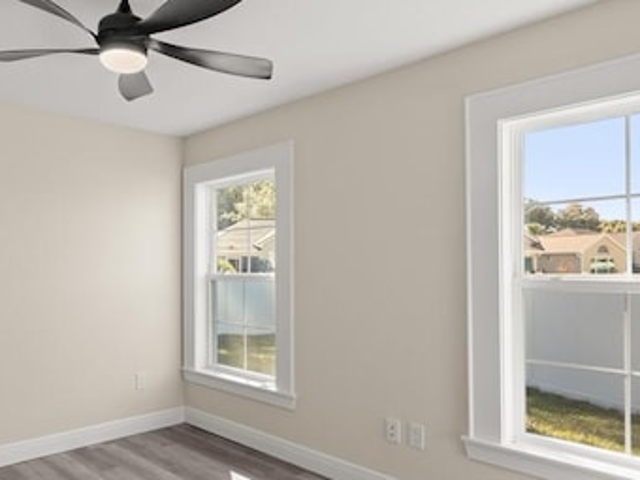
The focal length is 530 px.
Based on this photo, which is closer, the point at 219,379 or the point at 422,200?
the point at 422,200

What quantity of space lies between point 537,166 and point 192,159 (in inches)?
103

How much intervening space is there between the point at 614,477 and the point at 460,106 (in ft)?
5.86

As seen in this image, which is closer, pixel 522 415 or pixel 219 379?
pixel 522 415

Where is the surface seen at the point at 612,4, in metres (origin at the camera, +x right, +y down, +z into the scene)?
(1.17, -0.96, 2.50)

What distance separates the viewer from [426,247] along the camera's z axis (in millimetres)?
2977

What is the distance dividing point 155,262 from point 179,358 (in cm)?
85

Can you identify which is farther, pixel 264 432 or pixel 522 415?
pixel 264 432

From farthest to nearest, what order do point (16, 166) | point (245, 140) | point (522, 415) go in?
point (245, 140) > point (16, 166) > point (522, 415)

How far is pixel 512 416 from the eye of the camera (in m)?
2.72

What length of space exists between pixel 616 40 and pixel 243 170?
2.28 metres

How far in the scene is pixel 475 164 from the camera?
9.22 feet

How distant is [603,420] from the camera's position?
8.36ft

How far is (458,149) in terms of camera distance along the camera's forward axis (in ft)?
9.47

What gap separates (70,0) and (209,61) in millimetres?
665

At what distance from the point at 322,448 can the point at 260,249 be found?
4.91 feet

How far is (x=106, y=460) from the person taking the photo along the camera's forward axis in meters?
3.30

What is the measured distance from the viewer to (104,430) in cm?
367

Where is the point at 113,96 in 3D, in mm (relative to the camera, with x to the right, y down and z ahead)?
(-1347, -931, 3283)

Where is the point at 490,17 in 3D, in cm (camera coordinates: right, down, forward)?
(72, -98, 260)

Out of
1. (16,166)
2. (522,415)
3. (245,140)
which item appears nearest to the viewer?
(522,415)

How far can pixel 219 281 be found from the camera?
4280 mm

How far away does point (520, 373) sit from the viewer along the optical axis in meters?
2.75
